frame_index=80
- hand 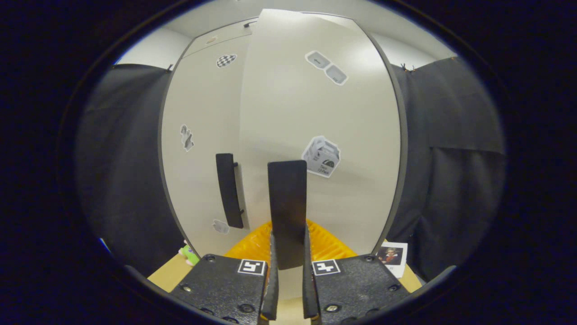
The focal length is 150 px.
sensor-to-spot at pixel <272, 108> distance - 14.7 cm
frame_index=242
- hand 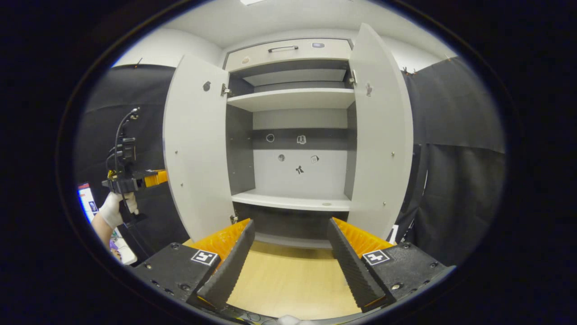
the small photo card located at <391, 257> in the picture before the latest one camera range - 27.0 cm
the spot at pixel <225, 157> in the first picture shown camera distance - 16.1 cm
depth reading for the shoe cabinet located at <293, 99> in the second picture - 41.0 cm
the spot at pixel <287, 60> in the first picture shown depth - 13.5 cm
